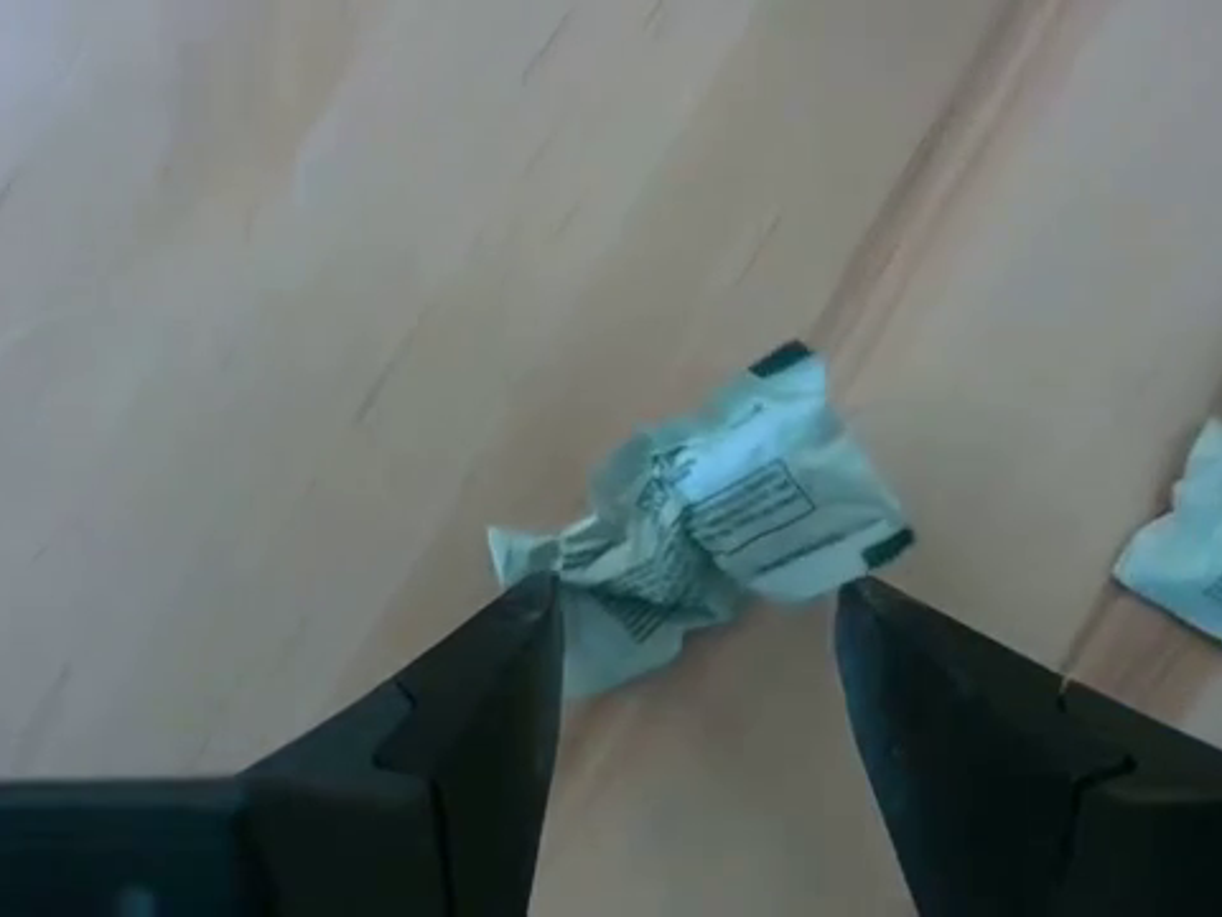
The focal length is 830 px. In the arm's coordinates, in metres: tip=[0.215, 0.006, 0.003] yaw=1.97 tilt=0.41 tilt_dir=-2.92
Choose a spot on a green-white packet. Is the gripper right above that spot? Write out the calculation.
Green-white packet: pixel (742, 500)
Spot straight below the gripper: (704, 610)
Offset right in the image ≈ 0.003 m
Offset up in the image ≈ 0.014 m
Image right, in the arm's axes = (cos(yaw), sin(yaw)) = (cos(1.97), sin(1.97)) = (-0.389, 0.921)
Image up, in the arm's axes = (-sin(yaw), cos(yaw)) = (-0.921, -0.389)
Move = offset right × image right + offset up × image up = 0.003 × (-0.389, 0.921) + 0.014 × (-0.921, -0.389) = (-0.014, -0.003) m
New position = tip + move = (0.215, 0.006) + (-0.014, -0.003) = (0.201, 0.003) m
Distance to move = √((-0.014)² + (-0.003)²) = 0.014 m
Lined up (within 0.02 m)? 0.014 < 0.02, so yes
